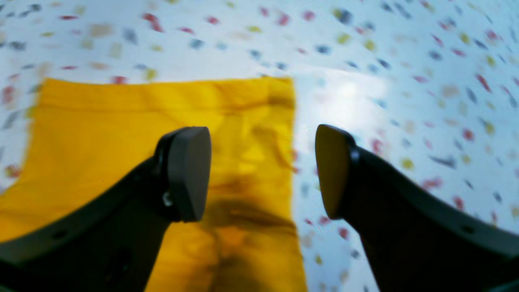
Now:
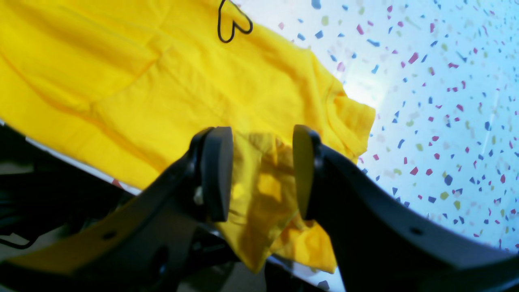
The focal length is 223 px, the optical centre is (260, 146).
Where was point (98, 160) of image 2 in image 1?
out of view
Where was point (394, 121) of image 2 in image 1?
out of view
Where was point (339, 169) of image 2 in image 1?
on the gripper
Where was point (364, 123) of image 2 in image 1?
out of view
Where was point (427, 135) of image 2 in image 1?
out of view
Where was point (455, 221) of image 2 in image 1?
out of view
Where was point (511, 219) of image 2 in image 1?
out of view
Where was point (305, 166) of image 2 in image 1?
on the gripper
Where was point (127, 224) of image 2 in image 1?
on the gripper
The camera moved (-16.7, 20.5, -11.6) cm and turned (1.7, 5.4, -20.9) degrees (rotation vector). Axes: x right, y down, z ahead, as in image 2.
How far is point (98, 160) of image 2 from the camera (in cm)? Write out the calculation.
In image 1: out of view, so can't triangulate
Depth ~ 21.0 cm
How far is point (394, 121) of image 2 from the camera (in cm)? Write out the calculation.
In image 1: out of view, so can't triangulate
Depth ~ 29.1 cm
